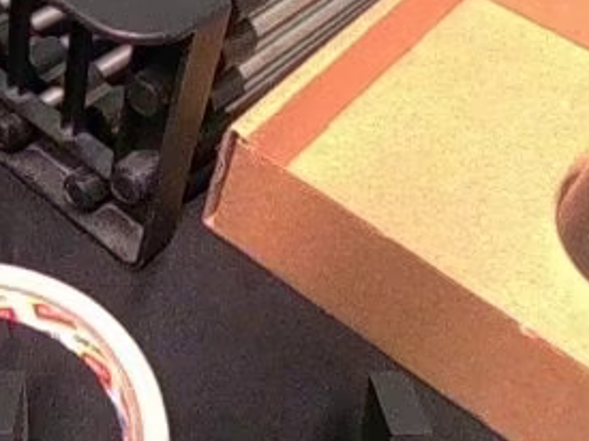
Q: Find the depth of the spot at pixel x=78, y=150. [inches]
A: 9.0 inches
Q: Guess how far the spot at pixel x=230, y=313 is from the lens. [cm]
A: 23.2 centimeters
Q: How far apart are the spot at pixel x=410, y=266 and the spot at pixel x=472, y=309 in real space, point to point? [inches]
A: 0.7 inches
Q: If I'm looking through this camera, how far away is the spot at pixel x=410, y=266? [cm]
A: 21.4 centimeters
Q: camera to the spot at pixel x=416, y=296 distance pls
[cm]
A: 21.8 centimeters
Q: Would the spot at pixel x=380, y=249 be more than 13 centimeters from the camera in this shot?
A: yes
